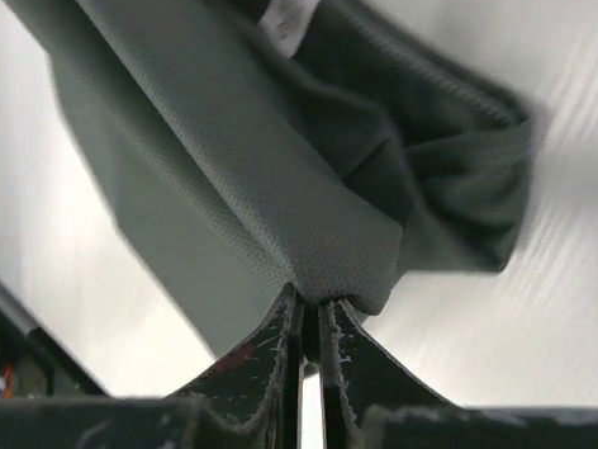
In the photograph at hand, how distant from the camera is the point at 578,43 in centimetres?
15.7

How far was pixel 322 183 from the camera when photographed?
149 millimetres

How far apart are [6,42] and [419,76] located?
1.069 ft

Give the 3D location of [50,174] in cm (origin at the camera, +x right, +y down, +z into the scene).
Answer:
(-17.7, -3.6, 40.0)

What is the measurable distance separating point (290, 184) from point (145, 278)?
0.768ft

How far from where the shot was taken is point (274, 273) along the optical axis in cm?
14.3

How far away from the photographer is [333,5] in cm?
20.7

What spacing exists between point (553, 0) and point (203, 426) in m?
0.169

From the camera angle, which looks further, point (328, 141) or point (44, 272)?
point (44, 272)

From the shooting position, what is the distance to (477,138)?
0.178m

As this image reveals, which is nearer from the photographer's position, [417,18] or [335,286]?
[335,286]

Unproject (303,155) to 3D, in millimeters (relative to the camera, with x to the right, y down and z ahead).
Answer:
(1, -19, 154)

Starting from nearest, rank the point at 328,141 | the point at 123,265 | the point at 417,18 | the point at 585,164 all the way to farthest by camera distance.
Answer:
1. the point at 585,164
2. the point at 417,18
3. the point at 328,141
4. the point at 123,265

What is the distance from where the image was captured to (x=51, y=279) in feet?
1.477

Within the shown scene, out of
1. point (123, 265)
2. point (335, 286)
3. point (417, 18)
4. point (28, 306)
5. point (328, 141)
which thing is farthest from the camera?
point (28, 306)

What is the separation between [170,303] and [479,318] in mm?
202

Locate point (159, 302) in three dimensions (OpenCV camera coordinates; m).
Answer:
(-0.087, 0.049, 0.350)

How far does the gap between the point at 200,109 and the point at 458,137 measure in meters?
0.087

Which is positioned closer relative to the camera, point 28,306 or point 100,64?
point 100,64

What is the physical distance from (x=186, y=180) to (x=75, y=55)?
2.30 inches

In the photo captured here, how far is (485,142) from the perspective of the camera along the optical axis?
176 mm

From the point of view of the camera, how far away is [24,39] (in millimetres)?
372

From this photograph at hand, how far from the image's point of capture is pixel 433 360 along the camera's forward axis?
0.733ft
